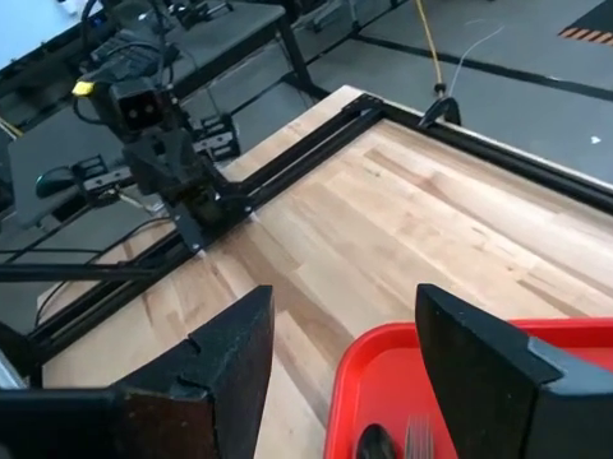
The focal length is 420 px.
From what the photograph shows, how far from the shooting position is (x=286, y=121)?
8.662ft

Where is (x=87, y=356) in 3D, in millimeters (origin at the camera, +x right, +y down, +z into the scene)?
(-340, 197, 642)

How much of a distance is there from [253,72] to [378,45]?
1031 mm

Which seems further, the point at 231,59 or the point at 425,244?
the point at 231,59

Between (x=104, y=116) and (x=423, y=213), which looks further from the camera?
(x=423, y=213)

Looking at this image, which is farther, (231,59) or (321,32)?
(321,32)

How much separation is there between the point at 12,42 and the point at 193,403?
3387mm

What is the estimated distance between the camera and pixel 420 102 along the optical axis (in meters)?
2.338

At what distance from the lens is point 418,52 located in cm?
272.4

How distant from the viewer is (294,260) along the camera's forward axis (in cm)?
62.1

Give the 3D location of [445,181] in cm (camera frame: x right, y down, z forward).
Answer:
(20.7, -7.1, 61.6)

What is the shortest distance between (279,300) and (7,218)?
335.4cm

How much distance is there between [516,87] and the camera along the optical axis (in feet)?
6.965

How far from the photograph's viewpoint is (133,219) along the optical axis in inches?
34.02

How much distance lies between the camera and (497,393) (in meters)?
0.069

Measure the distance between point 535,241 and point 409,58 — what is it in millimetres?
2549

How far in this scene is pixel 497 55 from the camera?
2384 millimetres

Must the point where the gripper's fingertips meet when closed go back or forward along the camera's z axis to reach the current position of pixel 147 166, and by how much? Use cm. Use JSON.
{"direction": "forward", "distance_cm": 33.1}

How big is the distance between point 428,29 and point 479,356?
325.8 centimetres

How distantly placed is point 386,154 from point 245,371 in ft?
2.195

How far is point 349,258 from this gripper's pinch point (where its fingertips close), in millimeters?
478

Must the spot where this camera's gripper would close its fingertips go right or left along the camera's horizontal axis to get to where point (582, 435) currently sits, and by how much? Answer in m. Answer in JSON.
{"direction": "right", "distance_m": 0.023}

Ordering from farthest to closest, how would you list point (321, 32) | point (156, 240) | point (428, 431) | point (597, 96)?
point (321, 32)
point (597, 96)
point (156, 240)
point (428, 431)

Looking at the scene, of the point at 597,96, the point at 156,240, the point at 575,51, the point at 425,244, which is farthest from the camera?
the point at 575,51

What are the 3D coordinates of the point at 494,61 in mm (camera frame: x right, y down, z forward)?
(1078, -961, 2346)

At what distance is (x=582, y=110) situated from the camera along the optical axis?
6.029ft

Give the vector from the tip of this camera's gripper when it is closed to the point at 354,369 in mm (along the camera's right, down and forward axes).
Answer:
(41, 134, 344)
